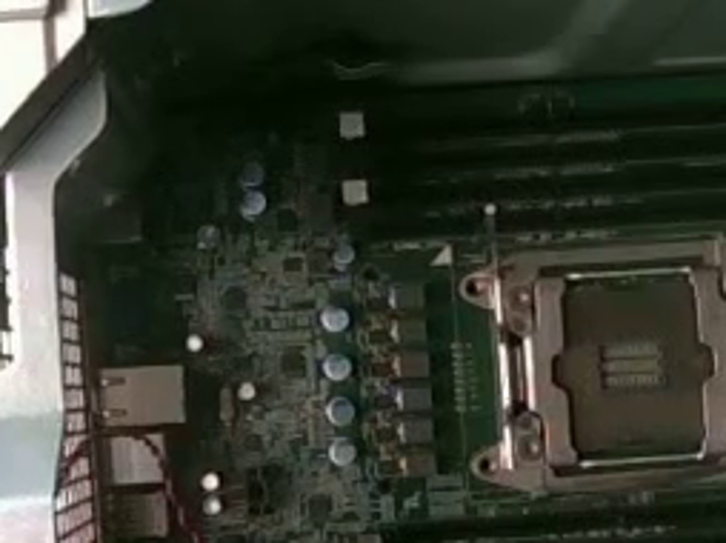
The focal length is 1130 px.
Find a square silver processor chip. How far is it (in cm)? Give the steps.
Location: (630, 341)
Edge pixels: (617, 247), (637, 487)
Span in pixels = sqrt((637 - 617)^2 + (487 - 247)^2) = 241 px
Physical span: about 7.5 cm
Distance = focal length * physical span / span in pixels = 1130 * 7.5 / 241 = 35.2 cm
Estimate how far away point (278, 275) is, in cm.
35.2
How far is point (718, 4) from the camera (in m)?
0.30
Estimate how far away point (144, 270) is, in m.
0.35
